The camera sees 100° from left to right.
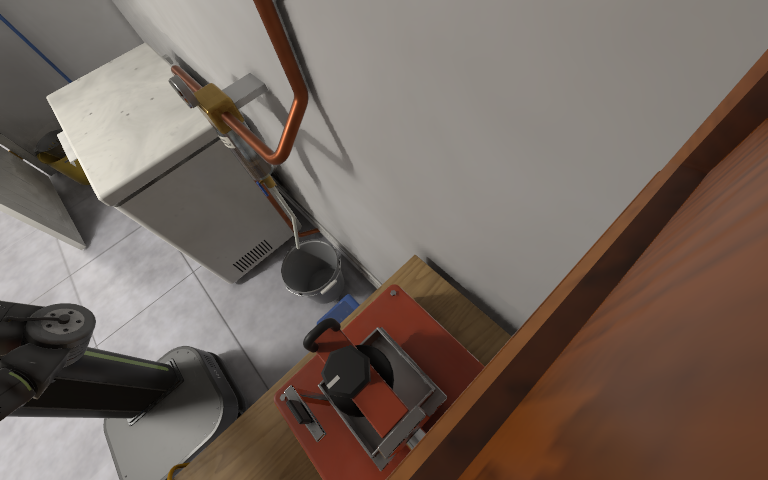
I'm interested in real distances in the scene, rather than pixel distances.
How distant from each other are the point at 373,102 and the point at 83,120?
1.538m

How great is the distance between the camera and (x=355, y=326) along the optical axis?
594 millimetres

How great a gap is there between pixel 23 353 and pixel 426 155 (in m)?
0.736

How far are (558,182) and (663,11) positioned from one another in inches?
6.10

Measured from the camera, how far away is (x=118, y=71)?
1.509m

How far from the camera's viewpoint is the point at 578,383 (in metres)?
0.043

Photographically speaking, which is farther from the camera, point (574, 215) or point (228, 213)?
point (228, 213)

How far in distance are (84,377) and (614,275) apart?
4.691 feet

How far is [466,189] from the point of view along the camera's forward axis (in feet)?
1.470

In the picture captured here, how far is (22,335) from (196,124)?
89.4cm

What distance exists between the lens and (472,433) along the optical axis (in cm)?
7.2

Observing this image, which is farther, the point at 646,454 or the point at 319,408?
the point at 319,408

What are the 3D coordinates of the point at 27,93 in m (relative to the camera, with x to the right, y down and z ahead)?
(-2.464, -1.013, 2.233)

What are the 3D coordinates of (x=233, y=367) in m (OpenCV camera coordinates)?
(-0.748, 0.633, 1.605)

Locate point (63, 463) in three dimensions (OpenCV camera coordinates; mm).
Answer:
(-1489, 1038, 1501)

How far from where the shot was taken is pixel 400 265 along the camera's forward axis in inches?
40.77

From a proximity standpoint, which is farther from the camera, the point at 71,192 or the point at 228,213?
the point at 71,192

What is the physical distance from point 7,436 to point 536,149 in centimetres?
261.6

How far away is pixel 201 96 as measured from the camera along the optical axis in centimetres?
79.7

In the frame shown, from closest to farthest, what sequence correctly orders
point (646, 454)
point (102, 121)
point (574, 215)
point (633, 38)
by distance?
point (646, 454), point (633, 38), point (574, 215), point (102, 121)

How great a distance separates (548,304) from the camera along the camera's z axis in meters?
0.090

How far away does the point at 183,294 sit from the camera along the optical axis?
1.856 m

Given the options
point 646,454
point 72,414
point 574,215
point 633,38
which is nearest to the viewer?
point 646,454
